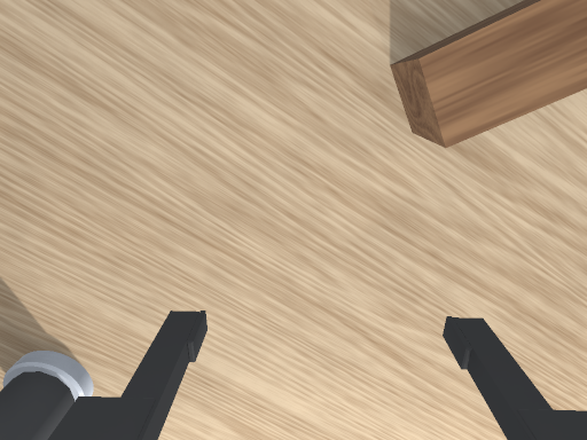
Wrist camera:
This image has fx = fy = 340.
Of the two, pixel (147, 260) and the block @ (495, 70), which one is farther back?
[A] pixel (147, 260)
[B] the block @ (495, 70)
[A]
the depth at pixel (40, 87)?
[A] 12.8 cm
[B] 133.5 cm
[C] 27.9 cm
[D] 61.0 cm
[C]
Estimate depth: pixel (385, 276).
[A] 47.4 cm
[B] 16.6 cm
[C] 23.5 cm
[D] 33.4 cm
[D]
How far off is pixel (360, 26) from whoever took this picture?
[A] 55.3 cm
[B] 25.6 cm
[B]
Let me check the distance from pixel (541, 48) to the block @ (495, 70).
2.6 cm
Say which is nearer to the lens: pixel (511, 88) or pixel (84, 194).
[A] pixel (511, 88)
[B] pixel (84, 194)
[A]
